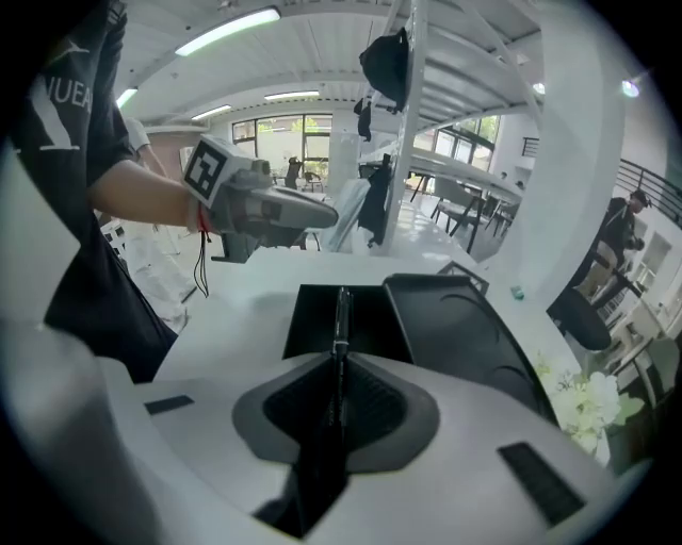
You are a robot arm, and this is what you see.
Prompt: For this image, is the black embossed panel seen at 458,330 less than 0.09 m away from the camera? Return a boolean.
Response: False

Prompt: For this image, is the surface at 353,131 less than 5.2 m away from the camera? Return a boolean.
Response: True

Prompt: For this image, is the surface at 325,160 less than 3 m away from the camera? Return a boolean.
Response: False

Prompt: For this image, is the surface at 321,137 less than 2.7 m away from the camera? Return a boolean.
Response: False

Prompt: For this image, is the surface at 280,171 less than 9 m away from the camera? Return a boolean.
Response: True

Prompt: For this image, is the surface at 277,155 less than 2.3 m away from the camera? Return a boolean.
Response: False

